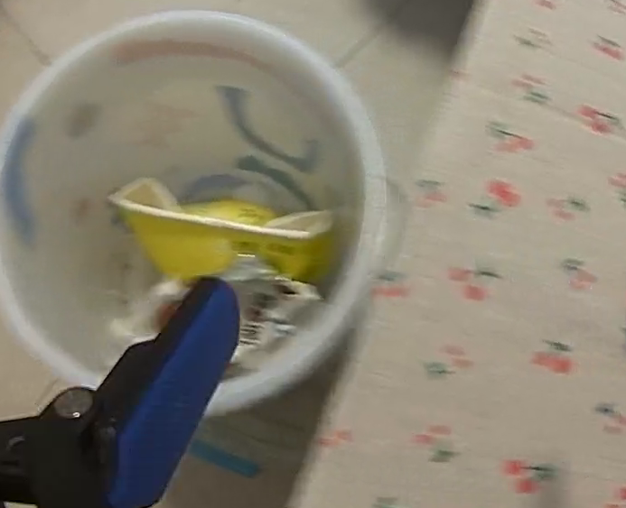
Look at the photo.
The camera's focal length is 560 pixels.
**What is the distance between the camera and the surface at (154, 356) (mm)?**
91

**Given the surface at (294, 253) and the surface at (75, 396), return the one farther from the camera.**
surface at (294, 253)

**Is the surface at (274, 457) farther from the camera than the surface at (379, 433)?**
Yes.

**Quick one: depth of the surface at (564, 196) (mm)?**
208

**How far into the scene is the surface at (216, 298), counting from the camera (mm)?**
108

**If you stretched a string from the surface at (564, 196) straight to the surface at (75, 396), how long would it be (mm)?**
193

